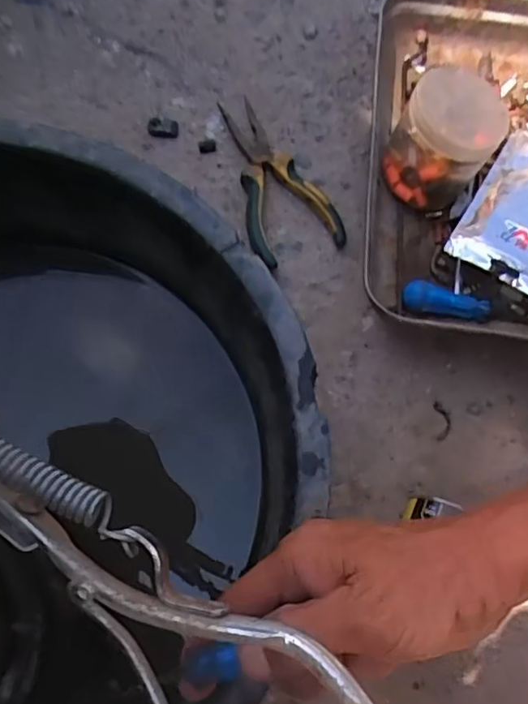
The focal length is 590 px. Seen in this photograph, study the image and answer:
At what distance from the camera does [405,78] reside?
24.22 inches

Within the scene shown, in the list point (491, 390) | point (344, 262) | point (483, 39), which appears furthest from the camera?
point (483, 39)

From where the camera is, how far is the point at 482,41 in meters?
0.612

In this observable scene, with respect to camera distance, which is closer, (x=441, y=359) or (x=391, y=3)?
(x=441, y=359)

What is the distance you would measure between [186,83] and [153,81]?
0.110ft

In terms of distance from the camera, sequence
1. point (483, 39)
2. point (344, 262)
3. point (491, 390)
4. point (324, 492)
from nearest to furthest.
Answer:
point (324, 492) < point (491, 390) < point (344, 262) < point (483, 39)

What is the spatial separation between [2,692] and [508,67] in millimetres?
676

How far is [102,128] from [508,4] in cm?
40.7

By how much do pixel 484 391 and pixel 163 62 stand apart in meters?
0.458

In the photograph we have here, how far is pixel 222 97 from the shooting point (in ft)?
2.009

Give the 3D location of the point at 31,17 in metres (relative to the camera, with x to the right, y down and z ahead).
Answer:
(-0.236, -0.342, 0.667)

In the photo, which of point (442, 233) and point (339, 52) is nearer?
point (442, 233)

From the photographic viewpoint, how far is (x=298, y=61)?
2.112 ft

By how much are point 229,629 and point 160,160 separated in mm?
487

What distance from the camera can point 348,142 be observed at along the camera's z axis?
60.1cm

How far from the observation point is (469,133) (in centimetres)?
49.8

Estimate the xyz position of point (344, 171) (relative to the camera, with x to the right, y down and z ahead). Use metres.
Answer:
(0.083, -0.176, 0.597)

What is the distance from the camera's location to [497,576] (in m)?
0.229

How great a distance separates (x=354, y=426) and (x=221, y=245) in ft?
0.634

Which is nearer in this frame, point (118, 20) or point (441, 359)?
point (441, 359)

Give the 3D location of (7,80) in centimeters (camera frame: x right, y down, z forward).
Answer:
(-24.8, -26.2, 63.0)

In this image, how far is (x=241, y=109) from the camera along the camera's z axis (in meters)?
0.607

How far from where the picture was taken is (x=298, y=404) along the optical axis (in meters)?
0.352
